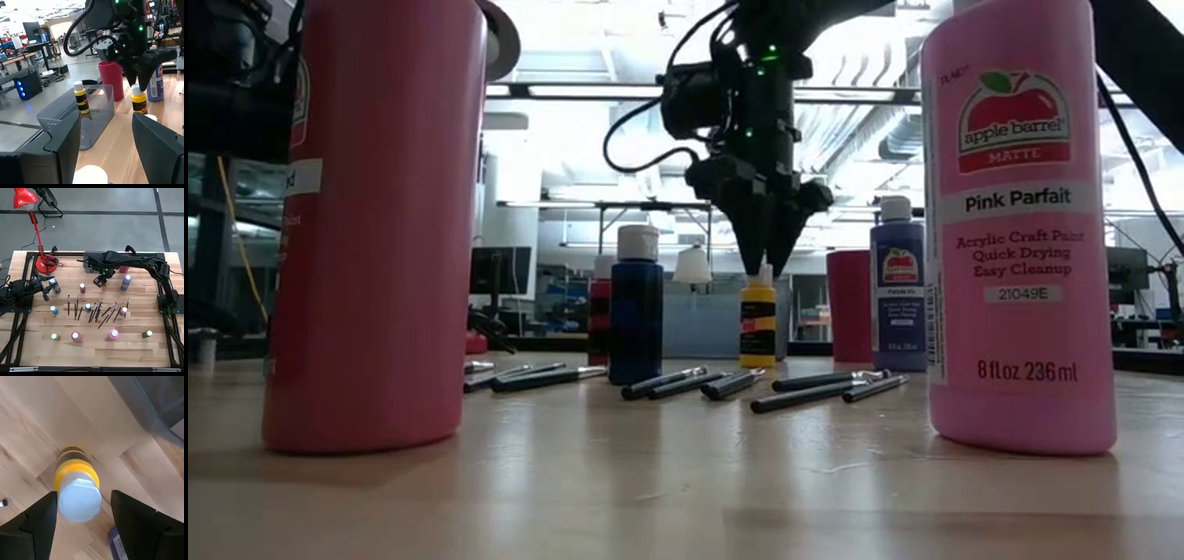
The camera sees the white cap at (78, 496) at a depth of ten centimetres.
